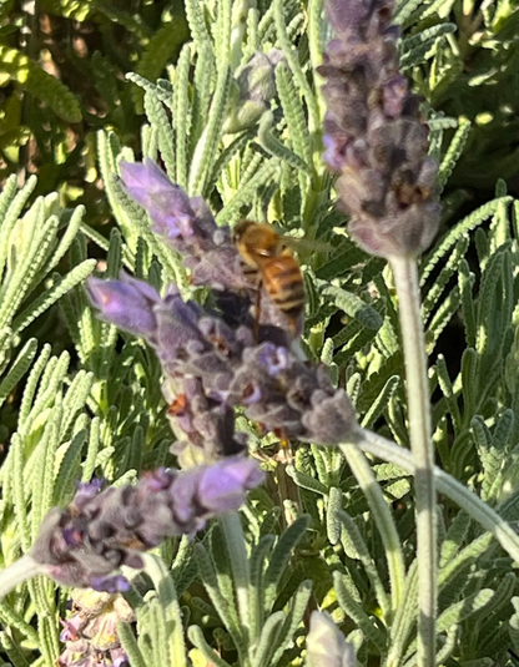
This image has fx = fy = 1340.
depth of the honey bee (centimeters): 15.9
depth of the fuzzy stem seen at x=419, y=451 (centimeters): 13.3
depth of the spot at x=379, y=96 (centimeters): 13.2
